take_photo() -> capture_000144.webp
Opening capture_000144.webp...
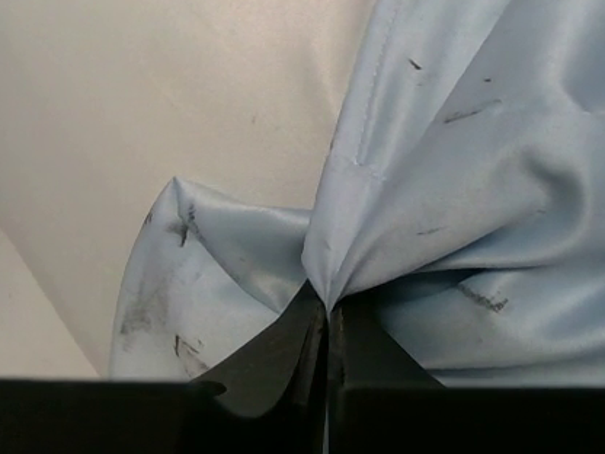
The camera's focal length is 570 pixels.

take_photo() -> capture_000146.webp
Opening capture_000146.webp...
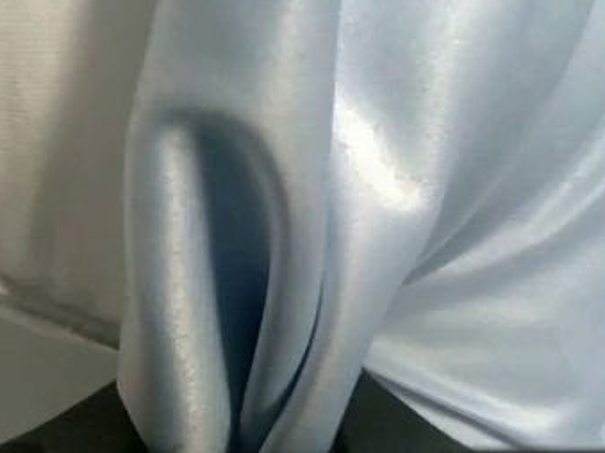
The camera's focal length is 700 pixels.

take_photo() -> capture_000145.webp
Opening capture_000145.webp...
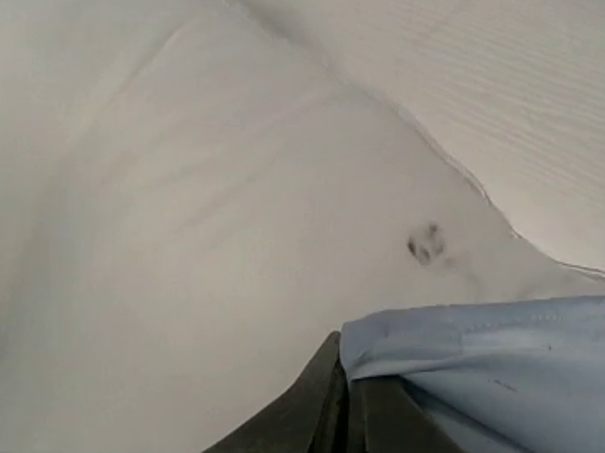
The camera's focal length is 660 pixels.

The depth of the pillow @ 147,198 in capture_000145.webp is three hundred one millimetres.
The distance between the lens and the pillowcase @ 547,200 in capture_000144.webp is one hundred thirty-nine millimetres.
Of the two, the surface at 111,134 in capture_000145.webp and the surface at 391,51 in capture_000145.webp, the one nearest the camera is the surface at 111,134 in capture_000145.webp.
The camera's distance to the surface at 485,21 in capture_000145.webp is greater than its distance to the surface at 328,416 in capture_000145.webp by two hundred seventy-two millimetres.
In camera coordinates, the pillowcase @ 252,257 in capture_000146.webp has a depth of ninety millimetres.
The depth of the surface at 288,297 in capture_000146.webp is eighty-seven millimetres.
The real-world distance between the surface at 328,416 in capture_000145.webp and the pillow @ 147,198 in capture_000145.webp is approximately two hundred twenty-two millimetres.
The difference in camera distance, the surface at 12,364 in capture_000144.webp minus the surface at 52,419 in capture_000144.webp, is three hundred seventy-five millimetres.
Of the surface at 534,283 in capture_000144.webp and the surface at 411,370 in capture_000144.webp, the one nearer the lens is the surface at 411,370 in capture_000144.webp.
